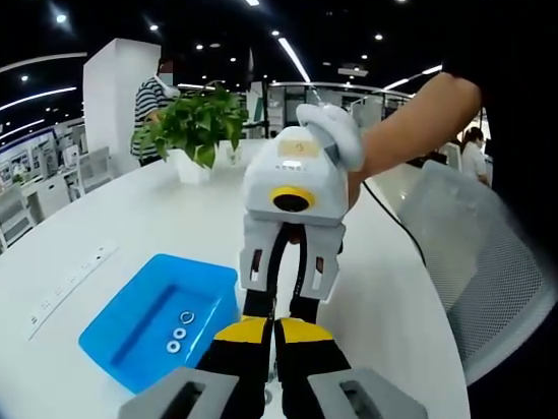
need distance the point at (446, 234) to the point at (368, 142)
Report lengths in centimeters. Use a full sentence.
The vector from the point at (446, 234) to the point at (368, 142) has a length of 25.6 cm.
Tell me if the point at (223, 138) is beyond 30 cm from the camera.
yes
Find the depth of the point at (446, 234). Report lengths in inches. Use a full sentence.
From where the picture was taken, the point at (446, 234) is about 12.0 in away.
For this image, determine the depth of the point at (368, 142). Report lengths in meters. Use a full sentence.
The distance from the camera to the point at (368, 142) is 0.213 m.
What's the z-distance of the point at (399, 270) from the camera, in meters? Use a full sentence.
In this image, the depth of the point at (399, 270) is roughly 0.293 m.
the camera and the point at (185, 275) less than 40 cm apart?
yes
